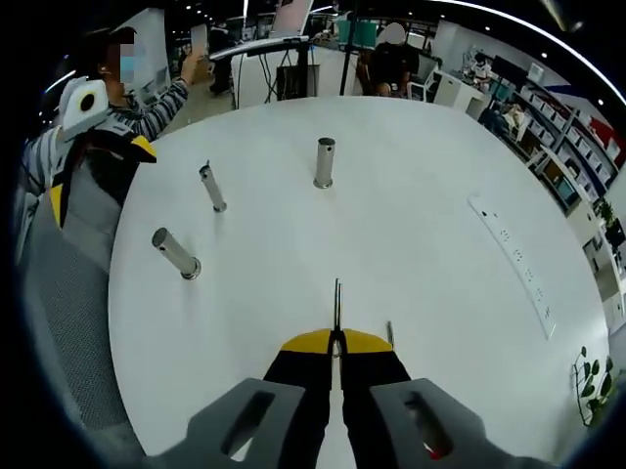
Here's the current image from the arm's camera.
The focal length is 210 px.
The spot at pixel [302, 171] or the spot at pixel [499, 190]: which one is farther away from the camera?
The spot at pixel [499, 190].
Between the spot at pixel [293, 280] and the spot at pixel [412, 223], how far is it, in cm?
16.1 cm.
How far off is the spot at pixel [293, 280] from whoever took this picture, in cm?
19.5 cm.
